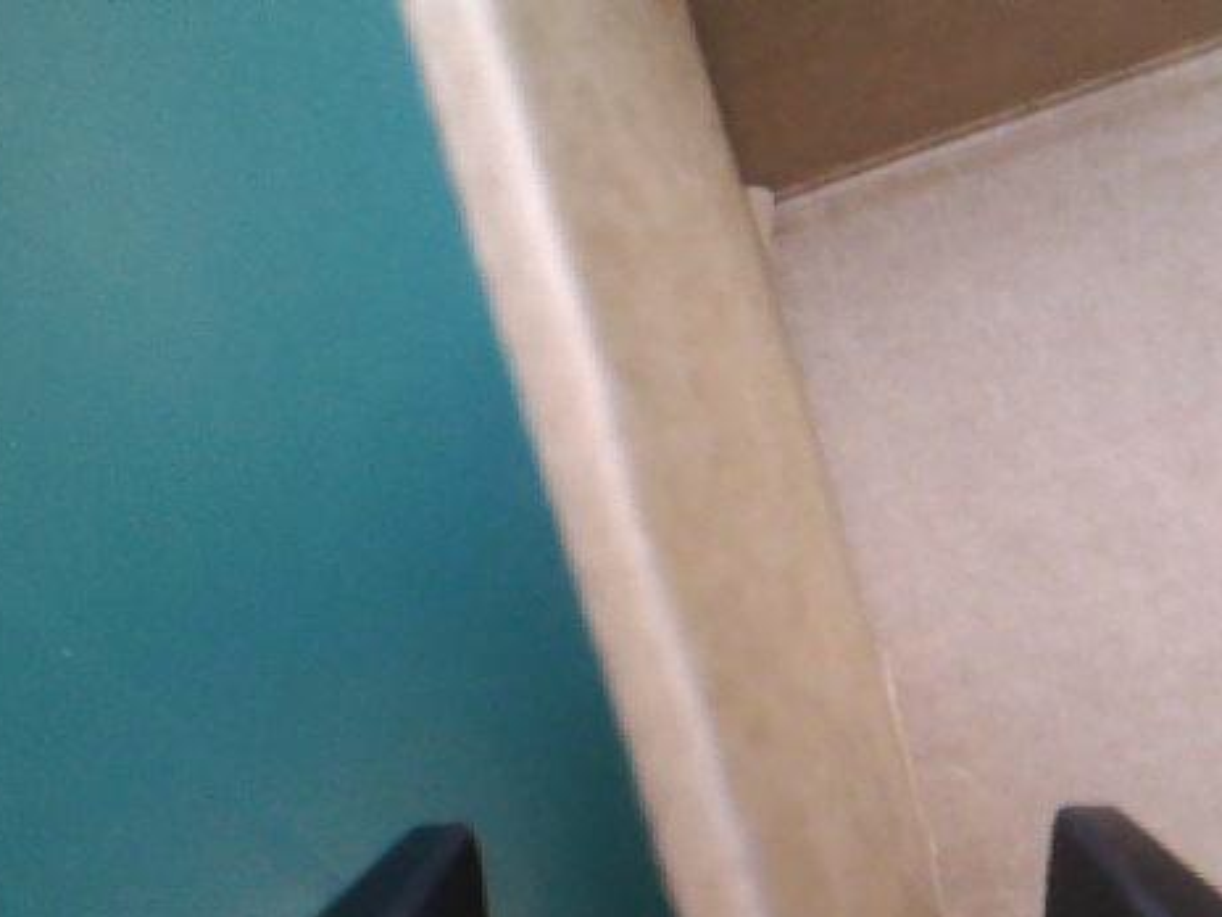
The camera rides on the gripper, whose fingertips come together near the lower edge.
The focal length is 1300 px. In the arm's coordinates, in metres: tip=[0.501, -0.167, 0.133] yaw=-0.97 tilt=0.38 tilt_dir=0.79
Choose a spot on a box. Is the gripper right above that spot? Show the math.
Box: pixel (1062, 407)
Going straight down, the gripper lands at: (790, 820)
Offset right in the picture ≈ 0.034 m
Offset up in the picture ≈ 0.049 m
Picture right, in the arm's axes = (cos(yaw), sin(yaw)) = (cos(-0.97), sin(-0.97)) = (0.565, -0.825)
Picture up, in the arm's axes = (-sin(yaw), cos(yaw)) = (0.825, 0.565)
Move = offset right * picture right + offset up * picture up = 0.034 * (0.565, -0.825) + 0.049 * (0.825, 0.565) = (0.060, 0.000) m
Target = tip + move = (0.501, -0.167) + (0.060, 0.000) = (0.561, -0.167) m
Distance to move = sqrt(0.060^2 + 0.000^2) = 0.060 m
Lined up (within 0.02 m)? 0.060 >= 0.02, so no
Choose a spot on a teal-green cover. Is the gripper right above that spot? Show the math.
Teal-green cover: pixel (248, 607)
Going straight down, the gripper lands at: (790, 820)
Offset right in the picture ≈ -0.071 m
Offset up in the picture ≈ 0.028 m
Picture right, in the arm's axes = (cos(yaw), sin(yaw)) = (cos(-0.97), sin(-0.97)) = (0.565, -0.825)
Picture up, in the arm's axes = (-sin(yaw), cos(yaw)) = (0.825, 0.565)
Move = offset right * picture right + offset up * picture up = -0.071 * (0.565, -0.825) + 0.028 * (0.825, 0.565) = (-0.017, 0.074) m
Target = tip + move = (0.501, -0.167) + (-0.017, 0.074) = (0.484, -0.093) m
Distance to move = sqrt((-0.017)^2 + 0.074^2) = 0.076 m
Lined up (within 0.02 m)? 0.076 >= 0.02, so no
